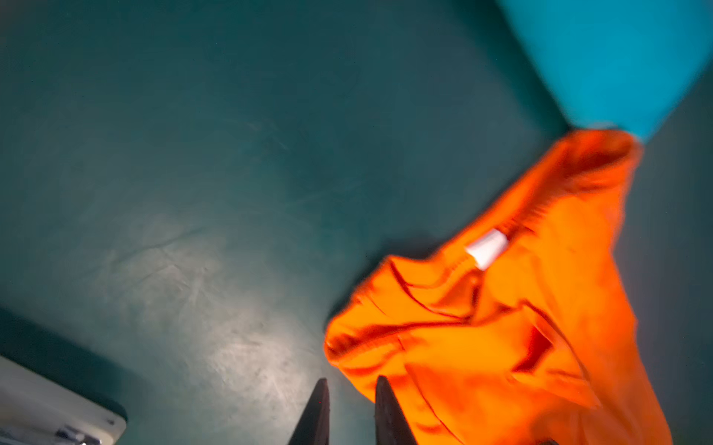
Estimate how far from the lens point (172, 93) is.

Roughly 12.6 cm.

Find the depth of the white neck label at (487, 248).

Roughly 18.4 cm.

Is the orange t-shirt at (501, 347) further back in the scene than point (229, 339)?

Yes.

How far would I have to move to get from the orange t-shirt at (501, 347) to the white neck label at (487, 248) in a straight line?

Roughly 7.7 cm.

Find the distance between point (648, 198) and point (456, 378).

Roughly 22.9 cm.

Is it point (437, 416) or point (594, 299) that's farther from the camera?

Point (594, 299).

